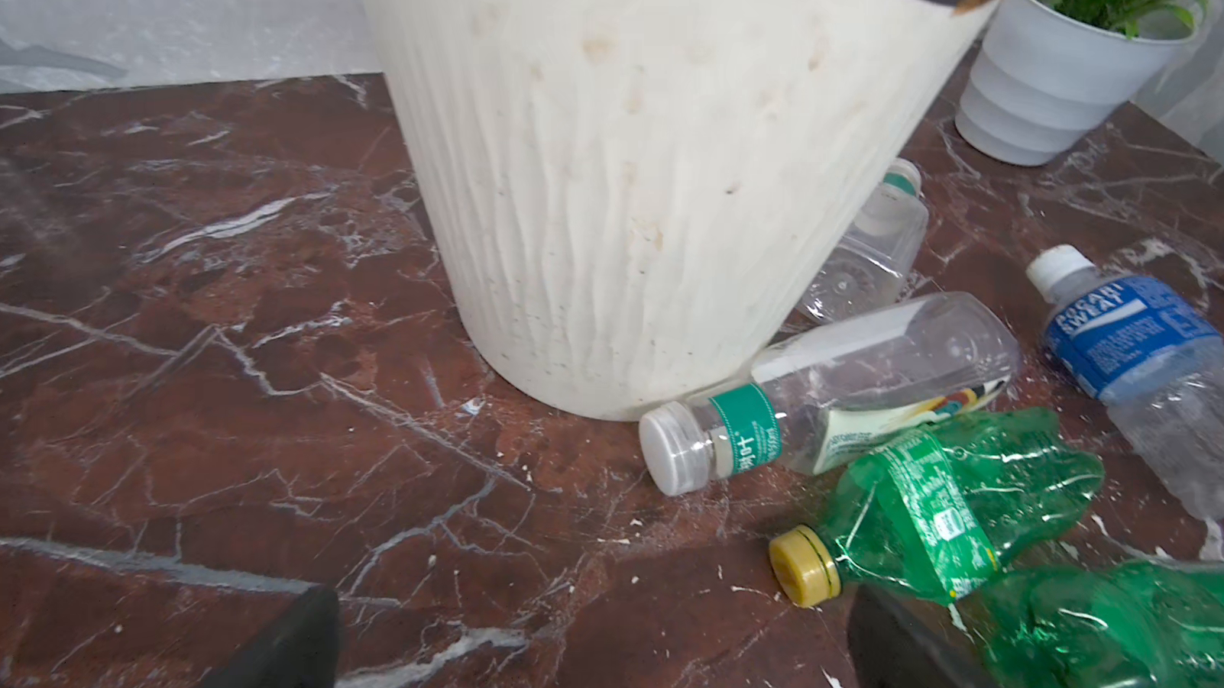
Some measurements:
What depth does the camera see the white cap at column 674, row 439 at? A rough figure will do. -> 24 centimetres
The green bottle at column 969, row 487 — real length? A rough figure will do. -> 15 centimetres
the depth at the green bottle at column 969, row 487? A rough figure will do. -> 25 centimetres
